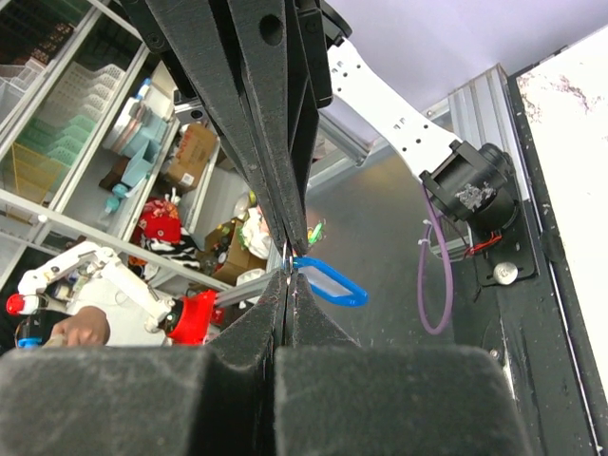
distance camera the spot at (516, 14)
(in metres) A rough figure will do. about 0.56 metres
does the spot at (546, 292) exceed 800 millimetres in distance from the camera no
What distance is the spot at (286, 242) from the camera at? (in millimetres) about 142 millimetres
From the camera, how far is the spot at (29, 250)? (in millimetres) about 2034 millimetres
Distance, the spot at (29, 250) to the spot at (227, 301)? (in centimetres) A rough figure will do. about 171 centimetres
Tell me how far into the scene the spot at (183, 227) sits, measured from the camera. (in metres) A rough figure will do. about 2.05 metres
